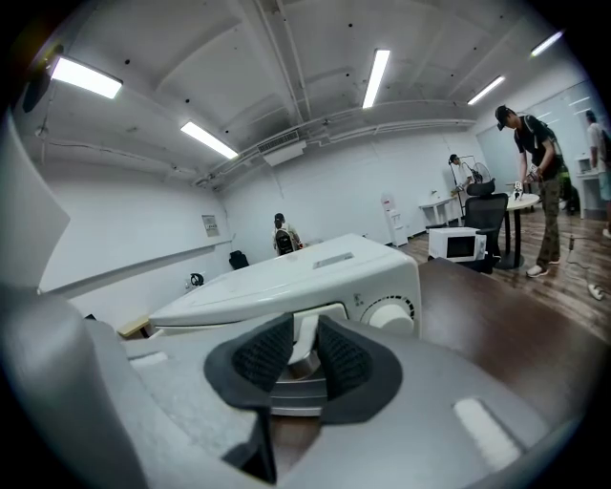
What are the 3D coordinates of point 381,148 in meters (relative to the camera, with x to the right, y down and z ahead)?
(1.905, -2.463, 3.062)

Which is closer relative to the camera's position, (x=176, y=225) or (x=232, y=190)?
(x=176, y=225)

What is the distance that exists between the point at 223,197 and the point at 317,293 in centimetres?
467.4

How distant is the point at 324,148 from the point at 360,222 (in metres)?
2.092

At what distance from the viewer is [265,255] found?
388.1 cm

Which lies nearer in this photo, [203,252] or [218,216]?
[203,252]

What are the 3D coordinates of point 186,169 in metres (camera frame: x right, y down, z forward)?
(-2.460, -1.533, 2.244)

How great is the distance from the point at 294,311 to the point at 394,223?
12.378 feet

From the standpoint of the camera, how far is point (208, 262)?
2948 millimetres

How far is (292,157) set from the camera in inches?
127.86

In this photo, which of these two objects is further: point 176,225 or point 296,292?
point 176,225

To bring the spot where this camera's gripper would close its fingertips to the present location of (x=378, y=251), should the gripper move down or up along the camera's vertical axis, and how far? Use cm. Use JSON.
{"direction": "up", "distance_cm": 4.6}

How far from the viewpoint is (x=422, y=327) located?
0.278m

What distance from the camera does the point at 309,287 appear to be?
4.65 inches

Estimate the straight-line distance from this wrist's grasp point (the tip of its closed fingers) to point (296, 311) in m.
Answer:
0.014

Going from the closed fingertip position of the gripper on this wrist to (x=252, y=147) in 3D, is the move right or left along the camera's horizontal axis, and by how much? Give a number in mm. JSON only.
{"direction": "left", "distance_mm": 1101}

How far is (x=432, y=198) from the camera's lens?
3033mm

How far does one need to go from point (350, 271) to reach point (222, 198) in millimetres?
4703

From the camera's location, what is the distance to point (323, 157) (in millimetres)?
3308

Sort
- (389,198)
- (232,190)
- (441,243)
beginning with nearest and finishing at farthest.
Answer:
1. (441,243)
2. (389,198)
3. (232,190)

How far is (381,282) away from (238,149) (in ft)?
13.112

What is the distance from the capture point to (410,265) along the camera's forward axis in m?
0.103

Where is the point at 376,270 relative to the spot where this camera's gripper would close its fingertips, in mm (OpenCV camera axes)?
(62, -32, 1)

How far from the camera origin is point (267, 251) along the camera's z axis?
12.648 ft

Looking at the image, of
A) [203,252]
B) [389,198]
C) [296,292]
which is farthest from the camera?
[389,198]

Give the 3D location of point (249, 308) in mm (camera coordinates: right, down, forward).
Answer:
(-54, 61, 125)

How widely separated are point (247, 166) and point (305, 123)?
1.984 meters
